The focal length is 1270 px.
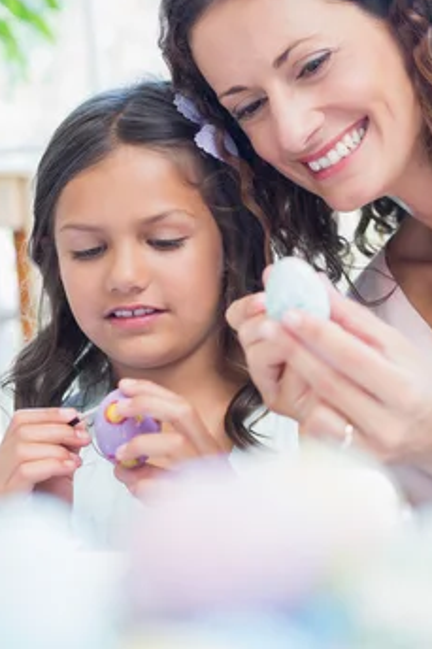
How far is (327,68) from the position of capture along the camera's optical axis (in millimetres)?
1103

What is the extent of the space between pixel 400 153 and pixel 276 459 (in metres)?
0.72

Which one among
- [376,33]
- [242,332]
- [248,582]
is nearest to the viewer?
[248,582]

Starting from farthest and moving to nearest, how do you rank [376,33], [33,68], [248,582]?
[33,68]
[376,33]
[248,582]

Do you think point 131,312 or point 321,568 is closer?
point 321,568

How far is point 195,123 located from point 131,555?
90cm

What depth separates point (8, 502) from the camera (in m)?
1.02

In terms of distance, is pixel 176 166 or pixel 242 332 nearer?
pixel 242 332

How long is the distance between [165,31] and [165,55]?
0.15 feet

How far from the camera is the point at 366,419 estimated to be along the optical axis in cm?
75

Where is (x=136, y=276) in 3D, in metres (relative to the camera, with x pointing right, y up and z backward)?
(-0.07, 0.04, -1.15)

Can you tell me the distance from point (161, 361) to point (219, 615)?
0.84 m

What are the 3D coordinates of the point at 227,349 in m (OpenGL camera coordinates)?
(0.01, -0.03, -1.31)

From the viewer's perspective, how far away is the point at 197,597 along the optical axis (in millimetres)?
425

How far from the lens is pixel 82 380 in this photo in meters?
1.47

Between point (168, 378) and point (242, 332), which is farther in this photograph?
point (168, 378)

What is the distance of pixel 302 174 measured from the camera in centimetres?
121

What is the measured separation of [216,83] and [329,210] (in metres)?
0.31

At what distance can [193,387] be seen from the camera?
1.31 meters

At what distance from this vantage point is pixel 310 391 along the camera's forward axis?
798 mm

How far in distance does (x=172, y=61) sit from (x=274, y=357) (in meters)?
0.58

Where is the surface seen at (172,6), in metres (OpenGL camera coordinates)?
(-0.04, 0.31, -1.23)

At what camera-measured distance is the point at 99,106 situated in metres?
1.37
